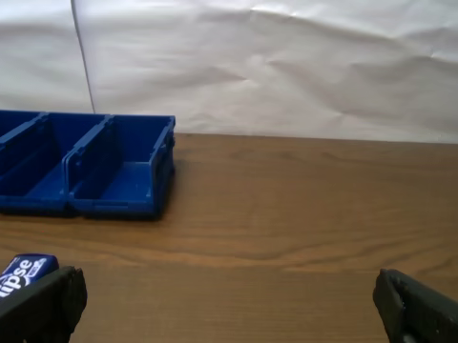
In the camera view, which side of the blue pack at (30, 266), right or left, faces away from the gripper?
left
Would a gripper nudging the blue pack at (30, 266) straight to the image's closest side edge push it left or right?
left
